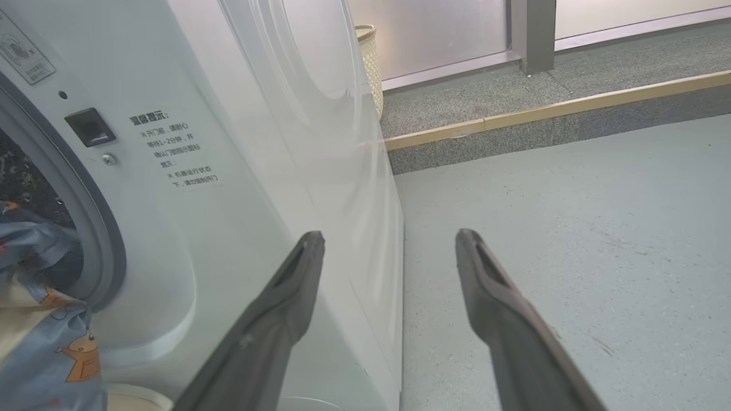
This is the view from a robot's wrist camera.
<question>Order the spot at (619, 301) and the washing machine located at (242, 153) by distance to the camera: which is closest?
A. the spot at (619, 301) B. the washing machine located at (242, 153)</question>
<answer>B</answer>
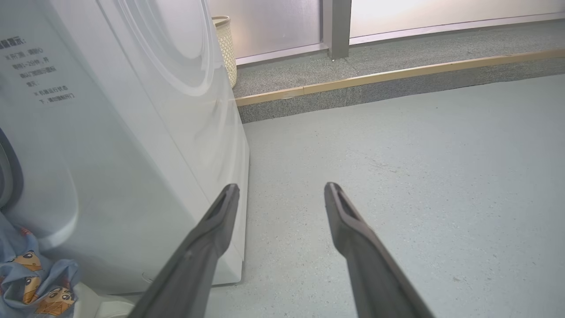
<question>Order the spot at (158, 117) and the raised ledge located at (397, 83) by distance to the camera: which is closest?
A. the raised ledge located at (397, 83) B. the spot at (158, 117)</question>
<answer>B</answer>
